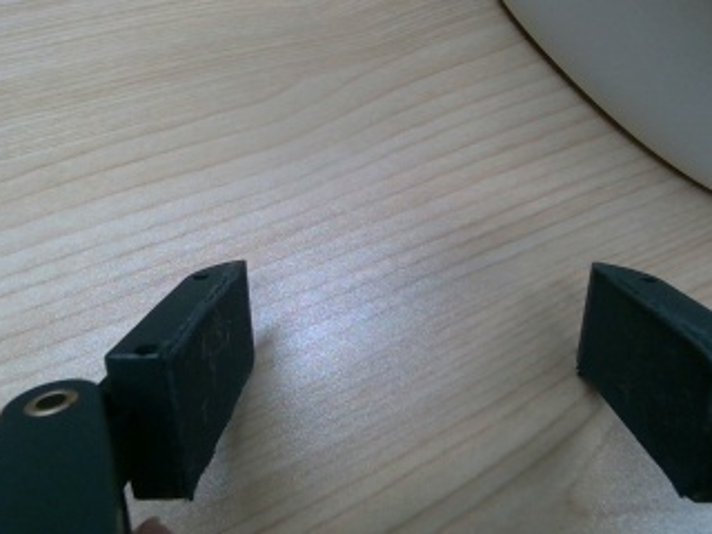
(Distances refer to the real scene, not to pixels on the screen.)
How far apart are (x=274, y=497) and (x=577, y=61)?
13.9cm

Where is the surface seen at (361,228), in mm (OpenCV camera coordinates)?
(2, -10, 121)

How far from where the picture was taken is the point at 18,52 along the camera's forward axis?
0.156 m

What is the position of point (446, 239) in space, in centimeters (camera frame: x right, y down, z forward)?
(2.2, -0.7, 11.9)

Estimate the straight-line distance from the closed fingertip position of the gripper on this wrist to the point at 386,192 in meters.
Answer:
0.031

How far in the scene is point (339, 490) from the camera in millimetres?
92

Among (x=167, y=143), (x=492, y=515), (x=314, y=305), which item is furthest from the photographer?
(x=167, y=143)

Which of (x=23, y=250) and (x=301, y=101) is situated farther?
(x=301, y=101)

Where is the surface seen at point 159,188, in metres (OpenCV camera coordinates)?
(-0.052, -0.021, 0.128)

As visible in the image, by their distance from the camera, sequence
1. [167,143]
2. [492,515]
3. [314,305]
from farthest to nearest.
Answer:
[167,143] → [314,305] → [492,515]

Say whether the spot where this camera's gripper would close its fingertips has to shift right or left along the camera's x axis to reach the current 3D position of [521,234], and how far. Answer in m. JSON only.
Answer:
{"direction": "right", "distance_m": 0.029}

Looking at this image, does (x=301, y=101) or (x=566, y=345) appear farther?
(x=301, y=101)

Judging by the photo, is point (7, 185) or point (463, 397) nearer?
point (463, 397)

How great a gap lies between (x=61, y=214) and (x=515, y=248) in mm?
115

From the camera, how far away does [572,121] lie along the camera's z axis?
138mm

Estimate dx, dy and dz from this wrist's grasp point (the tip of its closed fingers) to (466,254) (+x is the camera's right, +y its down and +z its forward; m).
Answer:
(0.014, -0.011, 0.004)

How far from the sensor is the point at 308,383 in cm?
10.2

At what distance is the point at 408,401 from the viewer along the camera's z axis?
10.0cm

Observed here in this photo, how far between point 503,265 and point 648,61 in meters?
0.063

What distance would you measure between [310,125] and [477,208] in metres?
0.053

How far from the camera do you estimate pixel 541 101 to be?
14.2 cm

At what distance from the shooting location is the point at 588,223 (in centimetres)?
12.1

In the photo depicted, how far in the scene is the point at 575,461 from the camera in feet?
0.306

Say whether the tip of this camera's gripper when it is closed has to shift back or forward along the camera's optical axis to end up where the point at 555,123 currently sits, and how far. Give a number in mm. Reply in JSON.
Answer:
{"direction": "forward", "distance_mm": 25}

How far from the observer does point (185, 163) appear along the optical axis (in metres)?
0.132

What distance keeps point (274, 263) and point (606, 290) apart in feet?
0.236

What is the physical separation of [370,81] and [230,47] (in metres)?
0.048
